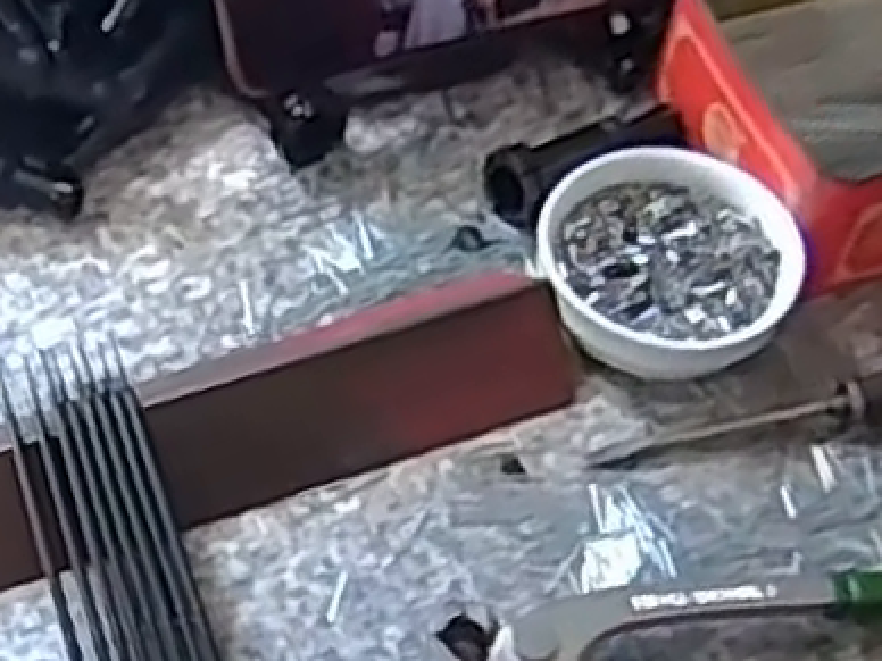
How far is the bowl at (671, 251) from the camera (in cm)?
43.1
